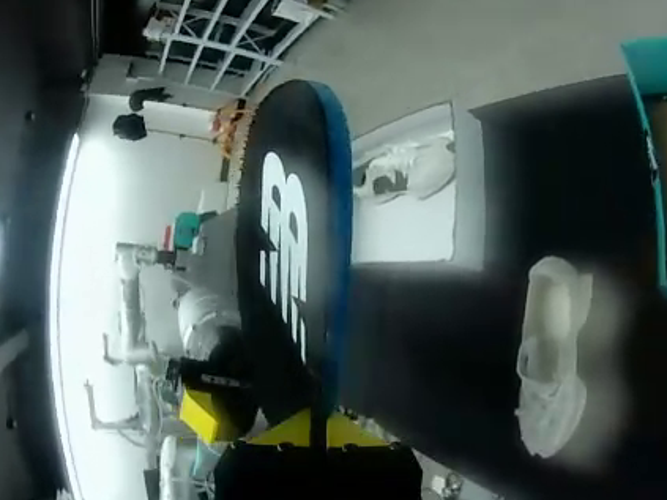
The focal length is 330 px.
Query: Give me the depth of pixel 201,63.
Result: 4.33 meters
Query: Please compute the straight-line distance between pixel 81,73 and the white box near 404,201.
Result: 5.36 meters
Query: Camera distance of the shoe near 552,357?
Result: 0.34 meters
